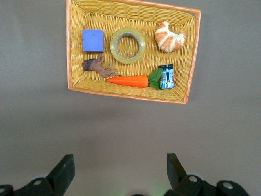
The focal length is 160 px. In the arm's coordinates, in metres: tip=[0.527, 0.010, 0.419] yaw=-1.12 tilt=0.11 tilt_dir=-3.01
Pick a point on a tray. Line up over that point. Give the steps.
Tray: at (130, 94)
Spot straight below the gripper: (130, 92)
Offset right in the image ≈ 0.001 m
Offset up in the image ≈ -0.006 m
Image right, in the arm's axes = (cos(yaw), sin(yaw)) = (cos(-1.12), sin(-1.12)) = (0.436, -0.900)
Image up, in the arm's axes = (-sin(yaw), cos(yaw)) = (0.900, 0.436)
Move = offset right * image right + offset up * image up = 0.001 * (0.436, -0.900) + (-0.006) * (0.900, 0.436) = (-0.005, -0.004) m
Target = tip + move = (0.527, 0.010) + (-0.005, -0.004) = (0.522, 0.006) m
Distance to move = sqrt((-0.005)^2 + (-0.004)^2) = 0.006 m
Already lined up (within 0.02 m)? 0.006 < 0.02, so yes
